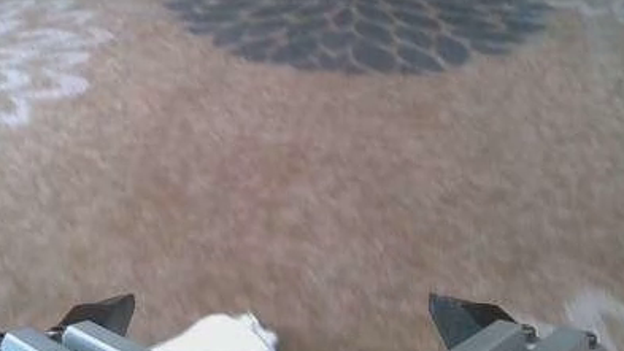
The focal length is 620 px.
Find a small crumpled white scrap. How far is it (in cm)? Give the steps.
Location: (216, 334)
Endpoints: (175, 335), (277, 335)
Size in the image = 277 − 175 = 102 px
True size ≈ 4.2 cm
Depth = focal length × true size / size in the image = 620 × 4.2 / 102 = 25.5 cm
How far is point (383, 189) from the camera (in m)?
0.363
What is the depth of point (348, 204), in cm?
35.2
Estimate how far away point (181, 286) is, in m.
0.303
